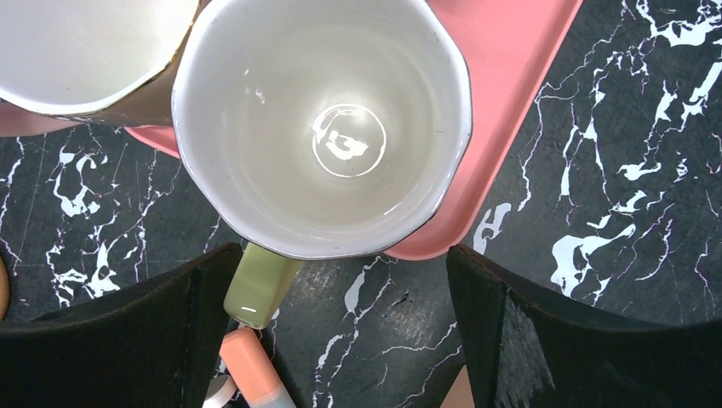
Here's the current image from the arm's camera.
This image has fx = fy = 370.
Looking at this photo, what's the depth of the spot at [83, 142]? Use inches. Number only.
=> 8.7
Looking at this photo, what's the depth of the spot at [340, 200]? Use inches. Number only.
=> 4.3
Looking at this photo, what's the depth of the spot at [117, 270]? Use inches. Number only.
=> 9.0
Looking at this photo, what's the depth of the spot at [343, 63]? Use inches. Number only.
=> 4.4
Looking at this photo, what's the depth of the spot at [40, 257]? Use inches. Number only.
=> 9.1
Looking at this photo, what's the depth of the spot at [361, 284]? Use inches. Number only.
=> 8.8
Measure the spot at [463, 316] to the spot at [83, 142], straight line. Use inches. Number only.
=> 9.4
